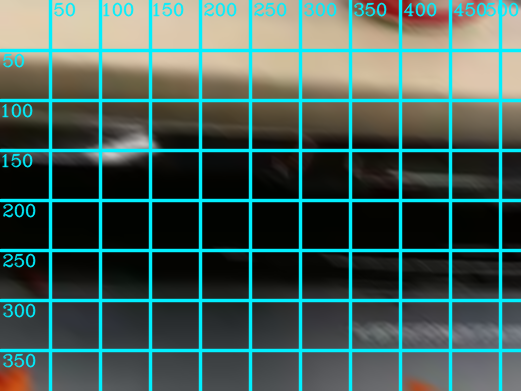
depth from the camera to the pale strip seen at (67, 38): 147 mm
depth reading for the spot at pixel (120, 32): 152 mm
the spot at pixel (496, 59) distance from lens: 168 mm
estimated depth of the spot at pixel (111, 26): 153 mm
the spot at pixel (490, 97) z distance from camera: 157 mm
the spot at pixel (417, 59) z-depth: 163 mm
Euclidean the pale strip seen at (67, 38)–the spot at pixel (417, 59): 108 mm
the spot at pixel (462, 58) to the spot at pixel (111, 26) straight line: 111 mm
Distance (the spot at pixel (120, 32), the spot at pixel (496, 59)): 119 mm
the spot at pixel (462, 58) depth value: 166 mm
